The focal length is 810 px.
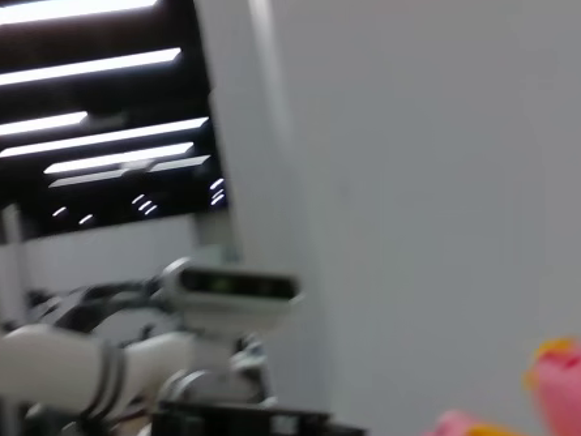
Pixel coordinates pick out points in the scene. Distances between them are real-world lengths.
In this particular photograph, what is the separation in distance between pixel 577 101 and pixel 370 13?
22.8cm

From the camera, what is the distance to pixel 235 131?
56.59 inches

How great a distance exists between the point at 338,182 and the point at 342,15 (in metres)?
0.18

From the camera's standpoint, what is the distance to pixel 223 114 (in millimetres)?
1473

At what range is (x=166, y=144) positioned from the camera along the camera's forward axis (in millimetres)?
6419

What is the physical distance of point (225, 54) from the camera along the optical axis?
1451 mm

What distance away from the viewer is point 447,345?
33.13 inches

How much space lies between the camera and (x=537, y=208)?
851mm

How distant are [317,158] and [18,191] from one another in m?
5.98

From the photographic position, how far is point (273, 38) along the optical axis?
0.87m

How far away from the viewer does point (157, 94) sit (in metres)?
6.33

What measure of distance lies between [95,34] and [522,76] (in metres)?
5.46

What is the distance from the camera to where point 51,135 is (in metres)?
6.33

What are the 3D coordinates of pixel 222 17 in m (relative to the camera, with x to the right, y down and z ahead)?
(-0.121, -0.355, 1.443)

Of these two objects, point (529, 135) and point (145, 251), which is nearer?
point (529, 135)

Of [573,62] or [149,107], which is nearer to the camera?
[573,62]

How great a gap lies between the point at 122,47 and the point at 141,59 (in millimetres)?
227

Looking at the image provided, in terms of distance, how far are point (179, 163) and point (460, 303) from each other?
5.72m

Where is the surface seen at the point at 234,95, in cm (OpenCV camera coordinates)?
(-9.9, -21.6, 143.3)

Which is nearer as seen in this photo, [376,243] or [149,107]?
[376,243]

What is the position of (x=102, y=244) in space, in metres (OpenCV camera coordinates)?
(-1.545, 0.220, 6.576)
